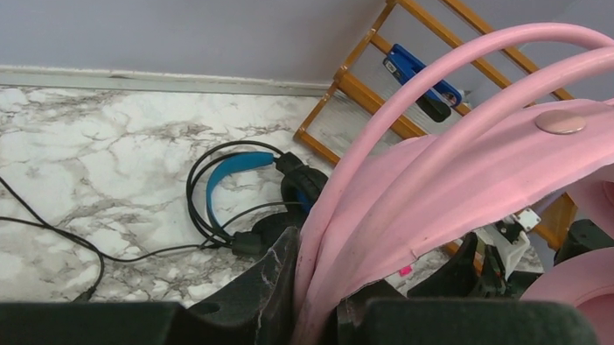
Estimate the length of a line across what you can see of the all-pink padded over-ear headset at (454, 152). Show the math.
True size ≈ 4.2 cm
Opposite edges: (408, 82), (499, 218)
Size in pixels = √((499 − 408)² + (218 − 82)²) = 164 px
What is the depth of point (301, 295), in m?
0.100
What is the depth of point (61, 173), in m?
0.515
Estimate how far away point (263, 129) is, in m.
0.684
